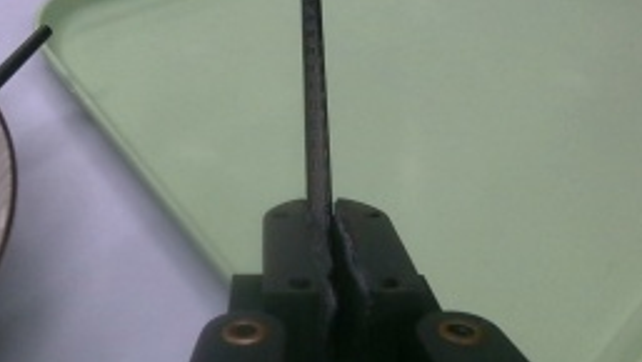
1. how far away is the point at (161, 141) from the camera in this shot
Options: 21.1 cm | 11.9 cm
21.1 cm
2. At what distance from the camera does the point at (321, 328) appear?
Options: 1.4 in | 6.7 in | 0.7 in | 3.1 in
3.1 in
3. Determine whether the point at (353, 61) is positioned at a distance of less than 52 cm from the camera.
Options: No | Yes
Yes
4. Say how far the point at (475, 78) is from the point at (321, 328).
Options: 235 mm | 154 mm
235 mm
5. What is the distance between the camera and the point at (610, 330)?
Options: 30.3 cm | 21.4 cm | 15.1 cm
21.4 cm
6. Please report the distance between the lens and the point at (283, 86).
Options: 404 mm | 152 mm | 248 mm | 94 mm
248 mm
